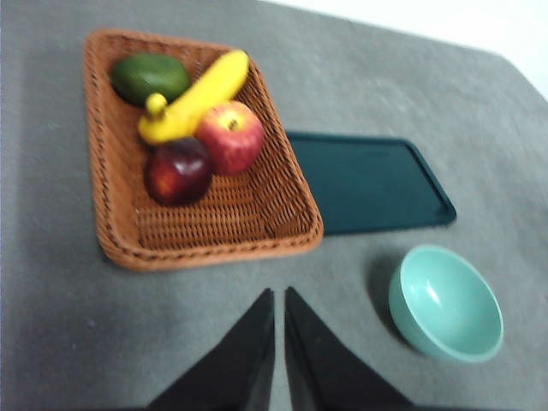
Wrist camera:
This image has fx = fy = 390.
Estimate the camera's range to the spot at x=440, y=155. Measure in millimeters. Roughly is fine.
I'd estimate 647mm.
Estimate the camera's range to the spot at x=419, y=112. Measure in millimeters. Roughly is fine.
I'd estimate 709mm.
Estimate the camera's range to the spot at x=468, y=60. Measure in millimeters. Roughly is fine.
I'd estimate 958mm.
Estimate the camera's range to the spot at x=254, y=165. Measure in millimeters. Roughly is fine.
I'd estimate 439mm.
Estimate the camera's range to the spot at x=418, y=187. Measure in millimeters. Roughly is fine.
I'd estimate 568mm.
Estimate the camera's range to the spot at x=467, y=126. Measure in millimeters. Roughly is fine.
I'd estimate 746mm.
Tell me how far into the scene the spot at x=384, y=395 sits, measured from the camera. Measure in millimeters. Roughly is fine.
Roughly 69mm.
In three-dimensional space, how far apart are the spot at x=440, y=155 and the spot at x=419, y=112, in millimeters? Roughly is fine.
They're about 107mm apart.
